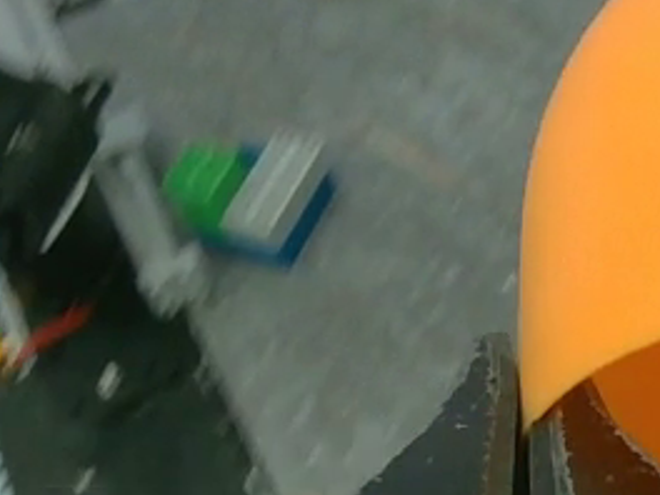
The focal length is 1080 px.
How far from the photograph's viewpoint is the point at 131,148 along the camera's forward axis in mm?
684

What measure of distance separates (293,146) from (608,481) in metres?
0.552

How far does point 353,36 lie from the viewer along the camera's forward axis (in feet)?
2.396

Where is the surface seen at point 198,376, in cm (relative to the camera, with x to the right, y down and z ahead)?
(-6.7, 6.9, 60.6)

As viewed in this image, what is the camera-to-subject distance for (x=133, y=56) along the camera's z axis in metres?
0.769

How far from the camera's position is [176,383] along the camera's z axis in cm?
60.5

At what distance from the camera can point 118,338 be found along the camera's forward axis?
622 millimetres

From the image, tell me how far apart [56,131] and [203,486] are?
0.621 feet

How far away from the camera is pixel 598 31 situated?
144 millimetres

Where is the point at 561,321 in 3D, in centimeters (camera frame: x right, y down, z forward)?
(2.5, 0.8, 11.2)

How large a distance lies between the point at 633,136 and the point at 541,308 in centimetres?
2.2

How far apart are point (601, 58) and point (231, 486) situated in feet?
1.500

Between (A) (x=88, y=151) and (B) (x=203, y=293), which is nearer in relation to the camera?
(A) (x=88, y=151)

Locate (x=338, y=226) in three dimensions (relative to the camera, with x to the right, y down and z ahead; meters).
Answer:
(0.008, -0.012, 0.643)

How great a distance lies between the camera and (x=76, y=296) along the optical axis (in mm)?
629

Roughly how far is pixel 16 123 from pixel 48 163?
25 mm

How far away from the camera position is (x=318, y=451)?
56.3 centimetres

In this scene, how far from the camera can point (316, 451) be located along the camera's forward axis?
0.563 meters

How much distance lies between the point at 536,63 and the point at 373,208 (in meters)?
0.145
